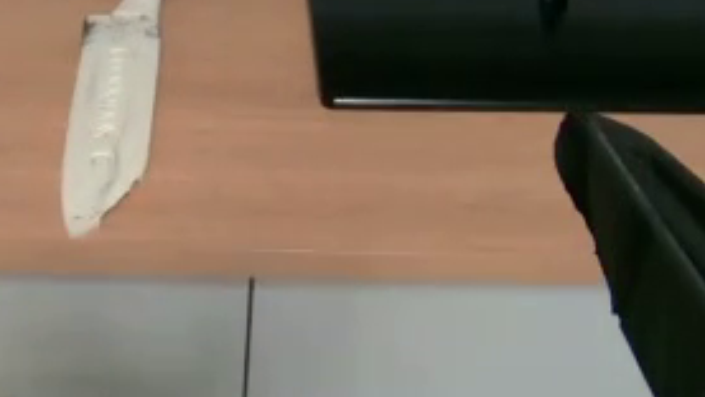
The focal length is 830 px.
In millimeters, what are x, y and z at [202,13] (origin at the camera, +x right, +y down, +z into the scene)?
(-83, -103, 457)

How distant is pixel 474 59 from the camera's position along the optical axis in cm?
45.7

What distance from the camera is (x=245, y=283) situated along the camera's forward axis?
358mm

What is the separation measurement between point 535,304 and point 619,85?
0.463 feet

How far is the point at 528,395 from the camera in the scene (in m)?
0.45

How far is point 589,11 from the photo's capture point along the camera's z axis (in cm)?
49.8

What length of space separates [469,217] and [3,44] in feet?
0.83

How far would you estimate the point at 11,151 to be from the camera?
1.208 ft

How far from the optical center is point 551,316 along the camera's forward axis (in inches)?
15.38

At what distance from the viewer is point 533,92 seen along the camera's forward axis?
444 millimetres

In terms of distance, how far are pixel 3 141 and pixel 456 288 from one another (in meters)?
0.21

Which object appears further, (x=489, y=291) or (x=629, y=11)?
(x=629, y=11)

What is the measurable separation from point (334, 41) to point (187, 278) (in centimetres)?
16.7

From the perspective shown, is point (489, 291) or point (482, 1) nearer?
point (489, 291)

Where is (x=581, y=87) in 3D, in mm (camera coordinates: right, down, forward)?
(114, -57, 452)

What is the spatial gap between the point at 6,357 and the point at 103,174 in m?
0.11

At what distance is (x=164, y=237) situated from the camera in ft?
1.15

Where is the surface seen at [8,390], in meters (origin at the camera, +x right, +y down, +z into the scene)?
(-0.177, 0.100, 0.414)

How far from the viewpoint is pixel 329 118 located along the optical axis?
0.41 m

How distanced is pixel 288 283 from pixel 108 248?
7.8cm
